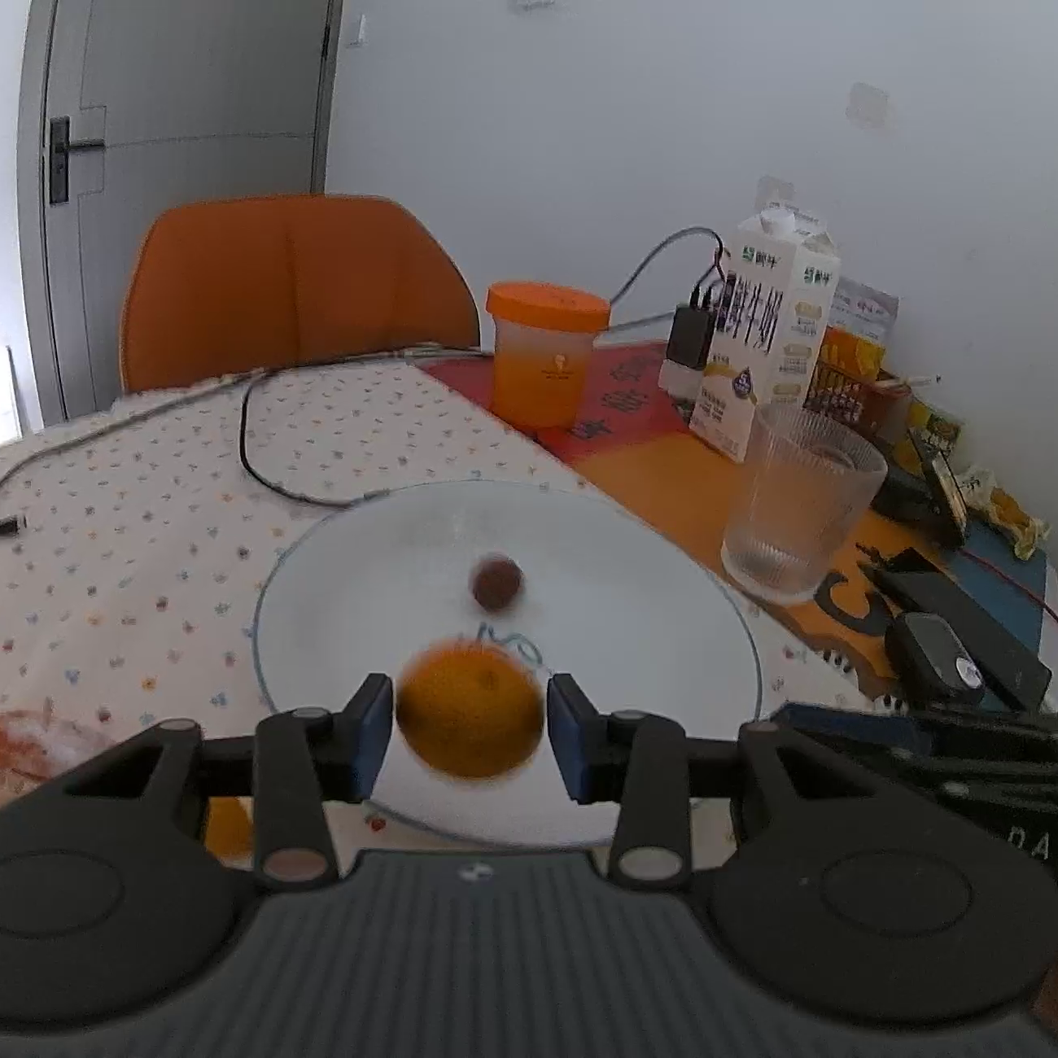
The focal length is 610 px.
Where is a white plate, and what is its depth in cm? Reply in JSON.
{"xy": [604, 554], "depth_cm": 30.2}
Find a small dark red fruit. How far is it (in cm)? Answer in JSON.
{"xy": [498, 580], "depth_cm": 27.7}
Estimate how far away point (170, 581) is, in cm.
28.4
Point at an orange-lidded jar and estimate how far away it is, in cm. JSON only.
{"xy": [544, 355], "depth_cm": 45.5}
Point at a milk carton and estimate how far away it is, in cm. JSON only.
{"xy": [767, 334], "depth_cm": 42.2}
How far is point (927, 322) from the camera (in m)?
0.543
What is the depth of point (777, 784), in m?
0.073
